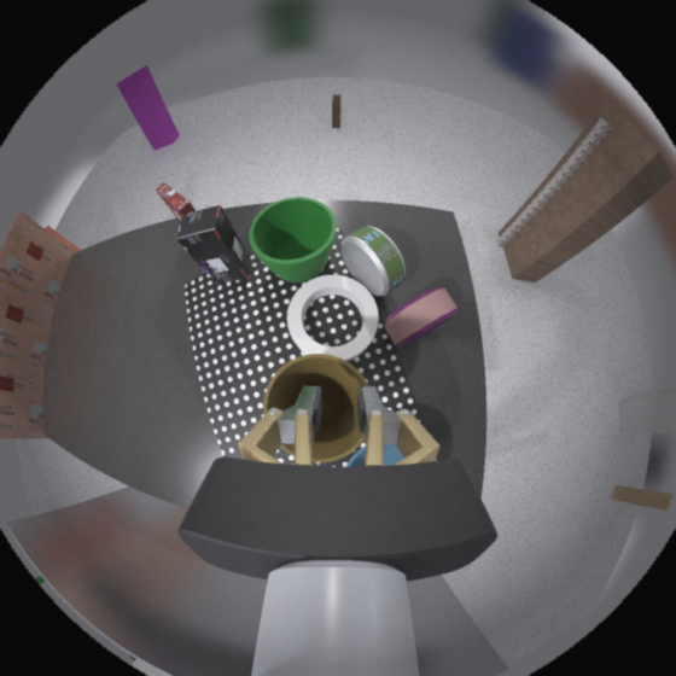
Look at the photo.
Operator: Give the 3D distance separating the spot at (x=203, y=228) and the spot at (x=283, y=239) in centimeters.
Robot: 13.9 centimeters.
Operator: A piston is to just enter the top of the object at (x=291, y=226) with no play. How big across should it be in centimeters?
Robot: 9.6 centimeters.
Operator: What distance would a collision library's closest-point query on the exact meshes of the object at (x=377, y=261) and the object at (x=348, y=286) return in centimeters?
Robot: 0.6 centimeters.
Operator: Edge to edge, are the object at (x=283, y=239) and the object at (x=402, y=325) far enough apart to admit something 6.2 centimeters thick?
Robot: Yes.
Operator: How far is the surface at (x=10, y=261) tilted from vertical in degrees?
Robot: 0°.
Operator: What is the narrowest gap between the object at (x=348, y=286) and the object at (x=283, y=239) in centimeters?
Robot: 0.7 centimeters.
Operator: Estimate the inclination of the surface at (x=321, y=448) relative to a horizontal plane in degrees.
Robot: 83°.
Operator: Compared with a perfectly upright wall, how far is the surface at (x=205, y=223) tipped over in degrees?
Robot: 89°.
